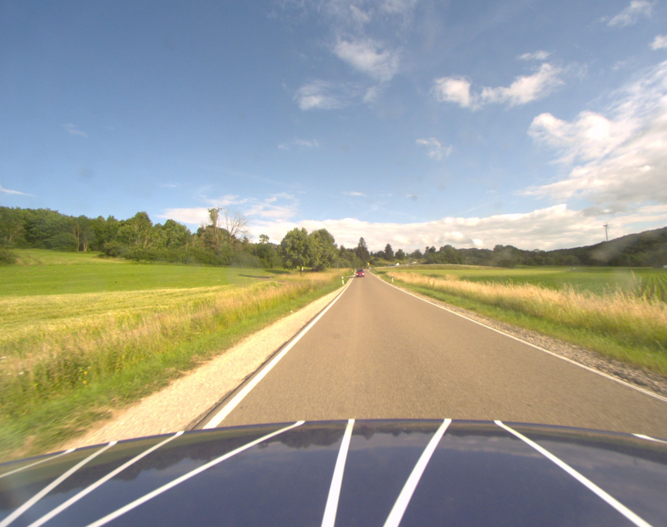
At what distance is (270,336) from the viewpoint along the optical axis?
8.55 meters

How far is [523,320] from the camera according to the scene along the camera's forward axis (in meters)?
8.35

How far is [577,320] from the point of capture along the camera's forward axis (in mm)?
7330

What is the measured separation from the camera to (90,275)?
46.2 metres

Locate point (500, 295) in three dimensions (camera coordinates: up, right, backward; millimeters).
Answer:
(-1316, 6925, -11271)

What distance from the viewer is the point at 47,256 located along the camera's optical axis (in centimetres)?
7143

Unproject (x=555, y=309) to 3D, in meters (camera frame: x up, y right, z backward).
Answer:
(-1.48, 7.32, -8.83)

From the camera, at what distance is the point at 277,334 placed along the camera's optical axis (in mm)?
8920

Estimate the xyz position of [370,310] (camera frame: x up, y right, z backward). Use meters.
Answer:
(-2.09, 1.67, -12.38)

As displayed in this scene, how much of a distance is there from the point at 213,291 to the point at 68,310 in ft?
32.4

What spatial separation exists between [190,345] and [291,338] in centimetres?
317

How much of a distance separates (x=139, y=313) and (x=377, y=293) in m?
15.0

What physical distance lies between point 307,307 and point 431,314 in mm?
7035

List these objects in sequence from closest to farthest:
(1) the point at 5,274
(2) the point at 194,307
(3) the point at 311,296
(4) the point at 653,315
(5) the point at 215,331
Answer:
(4) the point at 653,315 < (5) the point at 215,331 < (2) the point at 194,307 < (3) the point at 311,296 < (1) the point at 5,274

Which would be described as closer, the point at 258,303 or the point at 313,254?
the point at 258,303

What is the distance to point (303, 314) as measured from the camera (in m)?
13.0

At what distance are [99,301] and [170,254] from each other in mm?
63870

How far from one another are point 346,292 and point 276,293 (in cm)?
905

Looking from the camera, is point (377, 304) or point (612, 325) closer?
point (612, 325)

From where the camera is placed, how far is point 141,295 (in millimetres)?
24989

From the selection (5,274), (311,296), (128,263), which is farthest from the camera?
(128,263)

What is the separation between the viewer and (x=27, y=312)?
1731cm

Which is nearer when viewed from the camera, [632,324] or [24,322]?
[632,324]
